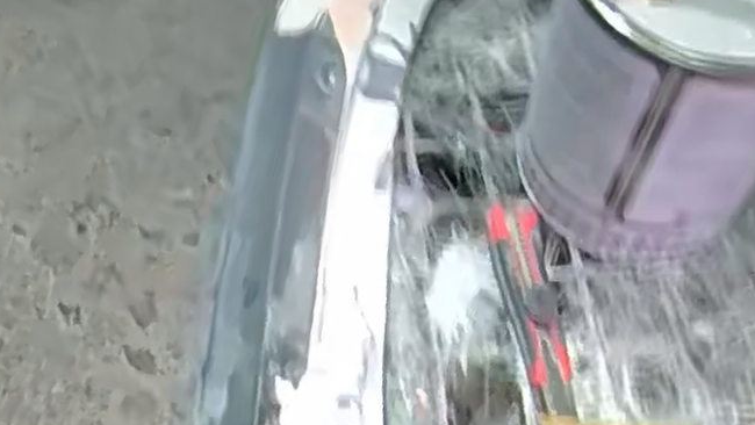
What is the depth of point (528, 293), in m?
0.543
